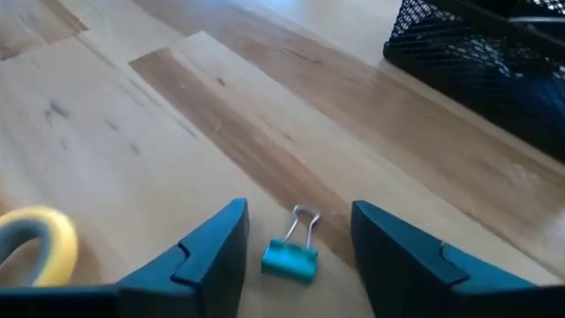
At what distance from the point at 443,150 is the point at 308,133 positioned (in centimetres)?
4.5

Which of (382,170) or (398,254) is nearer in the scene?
(398,254)

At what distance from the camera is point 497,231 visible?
0.096 meters

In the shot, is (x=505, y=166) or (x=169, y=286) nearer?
(x=169, y=286)

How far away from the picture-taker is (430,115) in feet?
0.428

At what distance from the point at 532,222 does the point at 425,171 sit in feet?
0.103

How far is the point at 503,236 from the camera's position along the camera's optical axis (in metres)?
0.095

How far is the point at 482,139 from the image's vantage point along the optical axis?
120 millimetres

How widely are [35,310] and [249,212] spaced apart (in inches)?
2.71

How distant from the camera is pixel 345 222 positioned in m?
0.100

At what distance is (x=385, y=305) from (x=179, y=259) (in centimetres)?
5.1

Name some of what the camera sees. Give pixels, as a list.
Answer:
- blue clip (289,258)
- wooden table (86,124)

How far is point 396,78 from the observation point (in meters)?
0.146

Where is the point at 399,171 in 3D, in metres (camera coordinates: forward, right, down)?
(0.112, 0.038, 0.004)

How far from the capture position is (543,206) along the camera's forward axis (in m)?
0.101

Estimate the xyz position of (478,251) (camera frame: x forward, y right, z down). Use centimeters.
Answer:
(9.4, 5.3, 2.5)

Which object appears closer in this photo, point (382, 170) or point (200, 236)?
point (200, 236)

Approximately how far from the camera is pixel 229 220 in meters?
0.087
